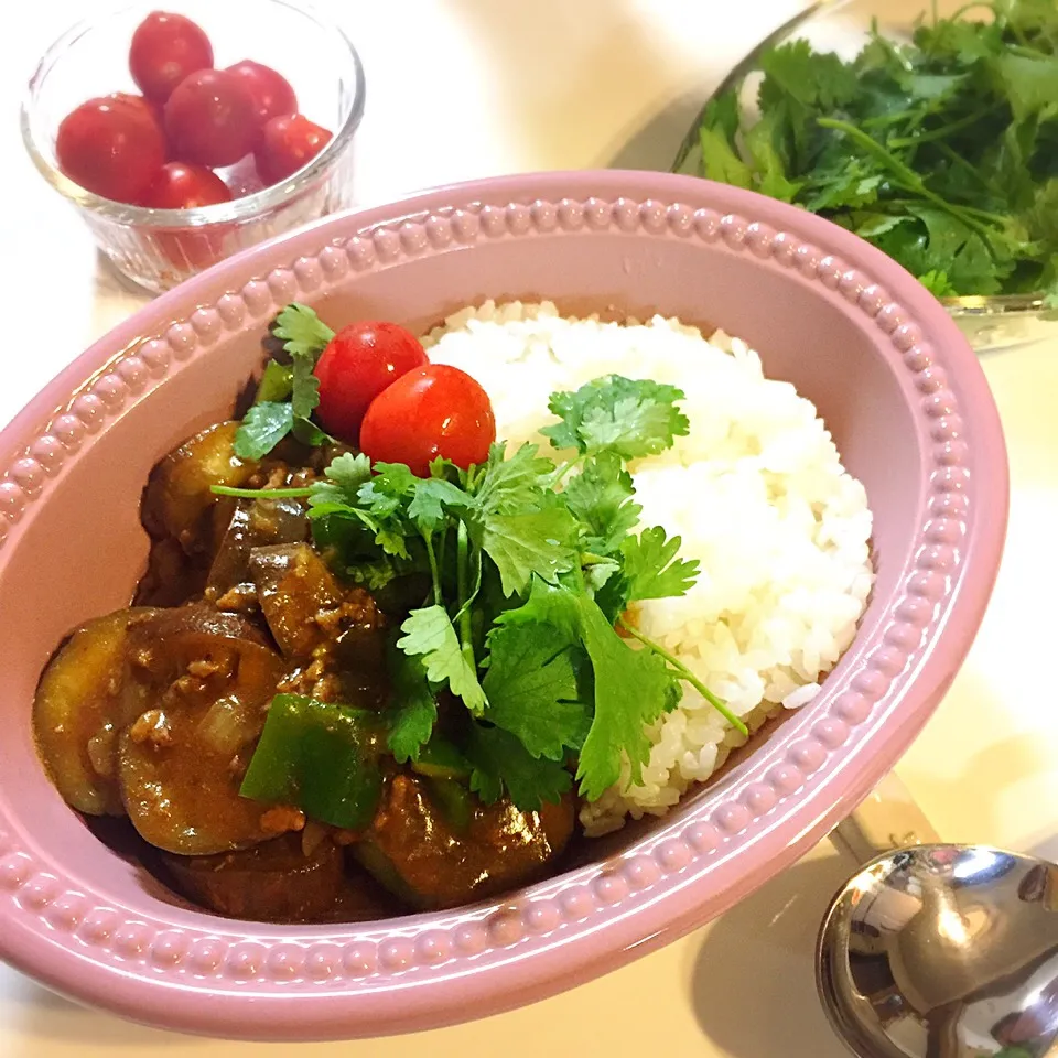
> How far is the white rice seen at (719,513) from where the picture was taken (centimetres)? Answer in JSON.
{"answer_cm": 34.8}
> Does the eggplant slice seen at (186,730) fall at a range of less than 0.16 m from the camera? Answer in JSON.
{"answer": false}
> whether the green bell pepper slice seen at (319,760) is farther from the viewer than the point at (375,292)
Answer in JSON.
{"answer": false}
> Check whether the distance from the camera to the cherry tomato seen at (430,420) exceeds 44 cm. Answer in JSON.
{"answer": false}
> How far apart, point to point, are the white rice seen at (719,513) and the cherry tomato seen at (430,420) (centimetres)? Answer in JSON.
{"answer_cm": 6.8}
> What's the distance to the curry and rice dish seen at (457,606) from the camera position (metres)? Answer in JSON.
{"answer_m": 0.313}
